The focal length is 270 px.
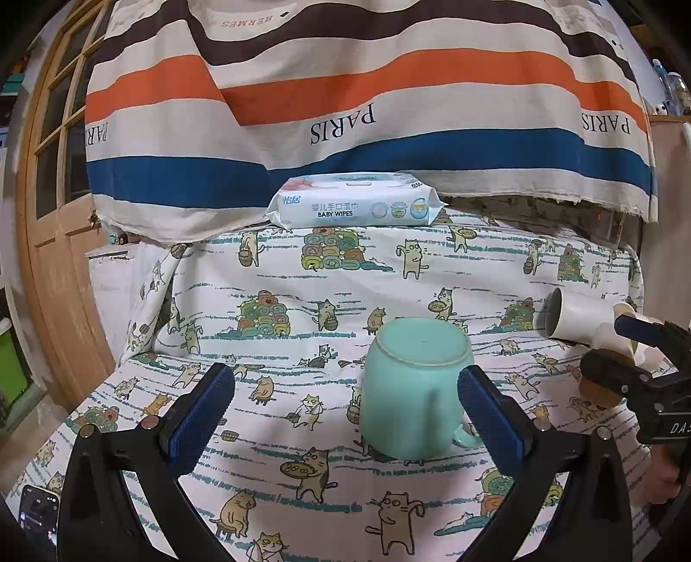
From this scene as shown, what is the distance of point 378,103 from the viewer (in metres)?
0.320

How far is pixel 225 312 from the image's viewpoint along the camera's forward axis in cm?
33.9

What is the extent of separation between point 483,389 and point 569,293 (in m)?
0.358

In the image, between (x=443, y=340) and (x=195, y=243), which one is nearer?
(x=443, y=340)

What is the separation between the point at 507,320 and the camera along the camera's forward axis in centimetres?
36.4

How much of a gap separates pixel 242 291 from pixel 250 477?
235 mm

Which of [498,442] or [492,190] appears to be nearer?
[498,442]

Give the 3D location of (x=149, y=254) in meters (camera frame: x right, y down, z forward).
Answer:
(-0.272, -0.048, 0.296)

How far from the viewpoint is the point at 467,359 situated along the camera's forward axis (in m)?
0.161

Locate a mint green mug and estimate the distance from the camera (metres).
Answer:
[410, 389], 0.156 metres

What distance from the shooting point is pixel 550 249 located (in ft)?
1.049

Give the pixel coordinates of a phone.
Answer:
[39,514]

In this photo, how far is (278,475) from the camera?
0.160 metres

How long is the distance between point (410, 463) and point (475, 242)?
275mm

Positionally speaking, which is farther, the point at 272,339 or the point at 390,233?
the point at 272,339

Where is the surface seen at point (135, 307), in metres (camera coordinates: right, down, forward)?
(-0.303, 0.027, 0.298)

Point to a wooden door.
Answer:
(56,215)

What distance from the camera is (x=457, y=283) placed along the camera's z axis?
33.5cm

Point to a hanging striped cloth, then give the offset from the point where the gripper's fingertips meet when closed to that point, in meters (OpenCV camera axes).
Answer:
(367, 87), offset (0.036, -0.343, 0.189)

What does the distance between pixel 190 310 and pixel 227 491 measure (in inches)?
9.90

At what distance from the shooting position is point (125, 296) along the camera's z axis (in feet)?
1.049
